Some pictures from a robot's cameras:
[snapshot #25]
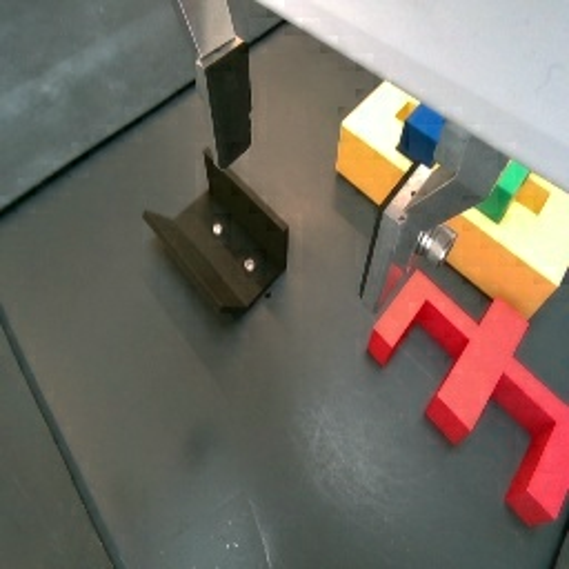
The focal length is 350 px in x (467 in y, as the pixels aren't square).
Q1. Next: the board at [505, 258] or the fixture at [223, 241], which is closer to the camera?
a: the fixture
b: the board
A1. b

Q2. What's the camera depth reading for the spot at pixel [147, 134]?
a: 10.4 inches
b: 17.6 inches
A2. b

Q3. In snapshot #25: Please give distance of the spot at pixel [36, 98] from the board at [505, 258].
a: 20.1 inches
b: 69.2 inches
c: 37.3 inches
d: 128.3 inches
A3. a

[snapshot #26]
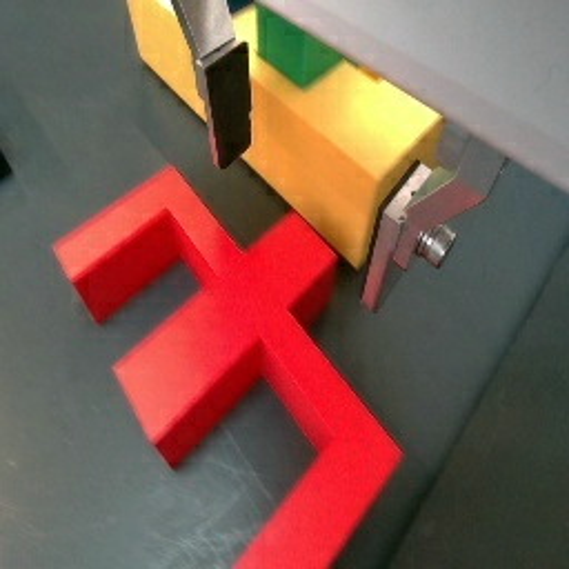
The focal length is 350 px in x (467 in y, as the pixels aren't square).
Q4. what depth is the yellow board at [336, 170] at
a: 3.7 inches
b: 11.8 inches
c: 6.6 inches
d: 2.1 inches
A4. c

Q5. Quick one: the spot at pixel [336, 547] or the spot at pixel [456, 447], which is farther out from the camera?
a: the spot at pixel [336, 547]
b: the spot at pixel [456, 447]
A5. b

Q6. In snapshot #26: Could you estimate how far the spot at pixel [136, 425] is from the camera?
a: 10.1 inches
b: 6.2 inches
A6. b

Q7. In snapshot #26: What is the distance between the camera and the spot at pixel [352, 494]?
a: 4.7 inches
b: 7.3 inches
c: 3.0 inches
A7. a

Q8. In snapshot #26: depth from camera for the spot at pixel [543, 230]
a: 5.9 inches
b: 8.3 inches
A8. b

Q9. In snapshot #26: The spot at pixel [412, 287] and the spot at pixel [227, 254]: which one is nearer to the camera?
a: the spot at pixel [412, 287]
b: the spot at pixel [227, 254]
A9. b

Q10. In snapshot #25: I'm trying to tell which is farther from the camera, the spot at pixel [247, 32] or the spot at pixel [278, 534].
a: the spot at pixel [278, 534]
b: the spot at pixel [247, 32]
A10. b

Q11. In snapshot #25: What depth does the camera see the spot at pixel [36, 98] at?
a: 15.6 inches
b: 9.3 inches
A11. a

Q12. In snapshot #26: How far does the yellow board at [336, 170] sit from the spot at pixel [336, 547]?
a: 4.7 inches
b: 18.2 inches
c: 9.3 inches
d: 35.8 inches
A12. a

